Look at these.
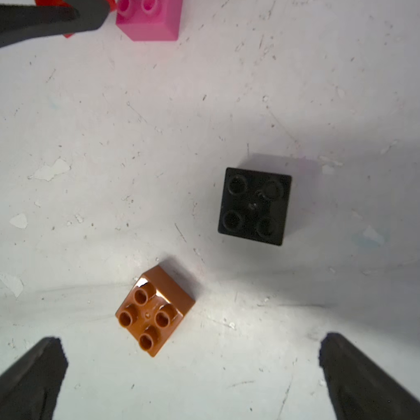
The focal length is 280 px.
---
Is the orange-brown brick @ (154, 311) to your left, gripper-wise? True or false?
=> True
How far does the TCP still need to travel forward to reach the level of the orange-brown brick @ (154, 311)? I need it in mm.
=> The forward offset of the orange-brown brick @ (154, 311) from the gripper's fingertips along the gripper's axis is 47 mm.
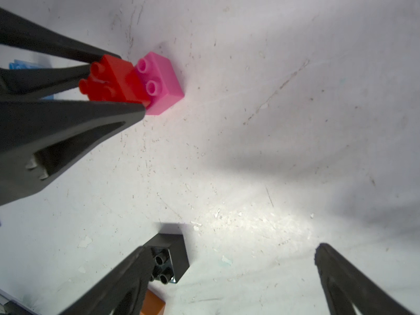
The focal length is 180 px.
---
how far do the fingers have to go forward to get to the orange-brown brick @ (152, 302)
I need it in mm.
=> Along the tool axis, the orange-brown brick @ (152, 302) sits beyond the tool tip by 38 mm.
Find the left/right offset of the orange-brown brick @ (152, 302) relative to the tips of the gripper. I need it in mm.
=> In the left-right direction, the orange-brown brick @ (152, 302) is displaced from the claw by 84 mm left.
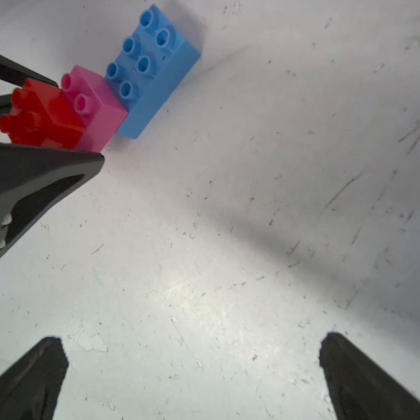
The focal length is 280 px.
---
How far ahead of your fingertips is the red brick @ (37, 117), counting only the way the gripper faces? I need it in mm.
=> Ignoring sideways offset, the red brick @ (37, 117) is ahead of the fingertips along the gripper's axis by 76 mm.
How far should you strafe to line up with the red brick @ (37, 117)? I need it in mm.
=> The left/right gap between the gripper fingers and the red brick @ (37, 117) measures 76 mm left.
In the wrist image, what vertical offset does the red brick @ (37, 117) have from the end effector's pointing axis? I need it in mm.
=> Looking through the wrist camera, the vertical separation between the gripper's forward line and the red brick @ (37, 117) is 57 mm up.
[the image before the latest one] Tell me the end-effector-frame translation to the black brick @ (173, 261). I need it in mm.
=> The fingertips will meet the black brick @ (173, 261) after a gripper-frame move of 50 mm left, 56 mm down and 34 mm forward.
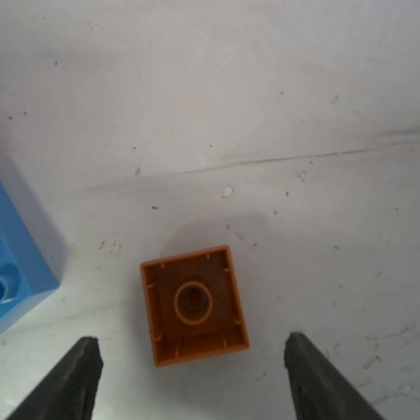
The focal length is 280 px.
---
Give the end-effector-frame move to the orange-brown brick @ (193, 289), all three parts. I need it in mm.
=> The hand-frame displacement from the fingertips to the orange-brown brick @ (193, 289) is 1 mm right, 13 mm up and 14 mm forward.
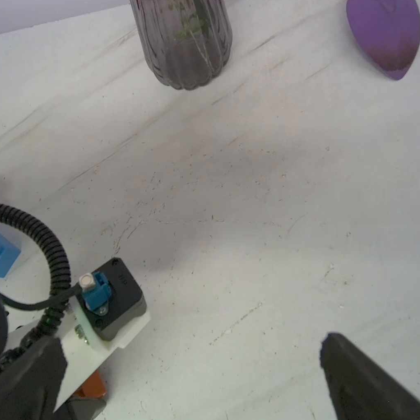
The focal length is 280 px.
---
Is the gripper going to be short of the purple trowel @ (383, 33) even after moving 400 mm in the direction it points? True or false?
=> False
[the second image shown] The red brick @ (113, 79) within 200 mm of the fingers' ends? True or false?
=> True
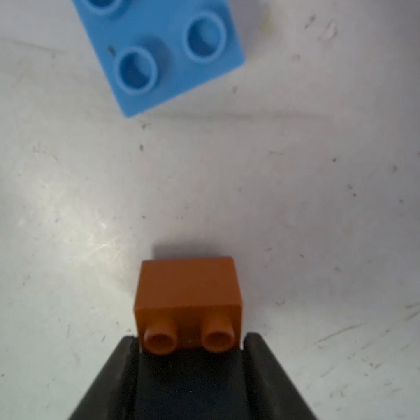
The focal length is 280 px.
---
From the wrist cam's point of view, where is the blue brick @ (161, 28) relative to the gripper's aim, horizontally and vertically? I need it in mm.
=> The horizontal and vertical correction to target the blue brick @ (161, 28) is 6 mm left and 91 mm up.
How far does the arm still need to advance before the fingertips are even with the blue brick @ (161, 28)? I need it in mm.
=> The gripper's remaining advance to be level with the blue brick @ (161, 28) is 8 mm.
